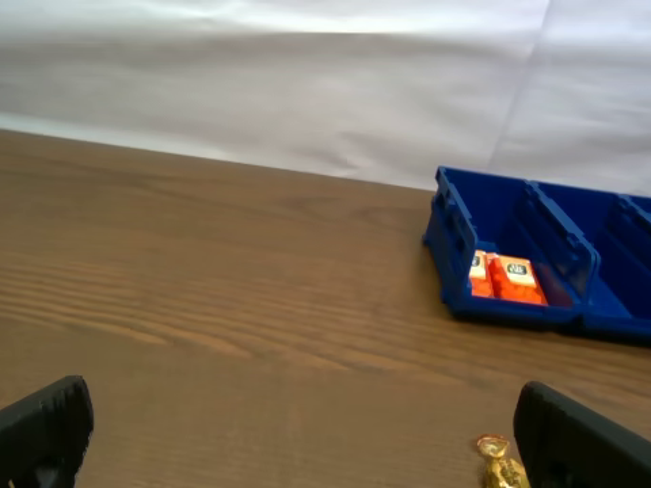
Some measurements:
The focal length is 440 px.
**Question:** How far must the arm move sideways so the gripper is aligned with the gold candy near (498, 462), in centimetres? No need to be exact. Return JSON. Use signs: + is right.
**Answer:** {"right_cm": 11}

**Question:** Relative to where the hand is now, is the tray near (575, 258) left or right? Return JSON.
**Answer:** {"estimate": "right"}

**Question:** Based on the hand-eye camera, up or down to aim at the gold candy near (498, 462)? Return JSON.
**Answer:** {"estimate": "down"}

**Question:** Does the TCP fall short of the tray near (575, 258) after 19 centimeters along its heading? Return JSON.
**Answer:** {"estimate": true}

